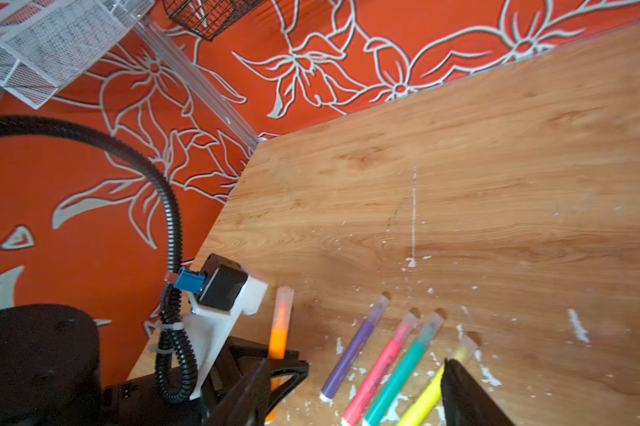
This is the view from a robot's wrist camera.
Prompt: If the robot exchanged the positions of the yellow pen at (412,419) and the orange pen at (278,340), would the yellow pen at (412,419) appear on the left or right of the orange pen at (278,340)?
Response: left

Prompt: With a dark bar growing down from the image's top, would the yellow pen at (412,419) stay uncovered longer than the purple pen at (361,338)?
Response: yes

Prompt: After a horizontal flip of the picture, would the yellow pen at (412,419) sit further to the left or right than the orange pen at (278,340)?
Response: left

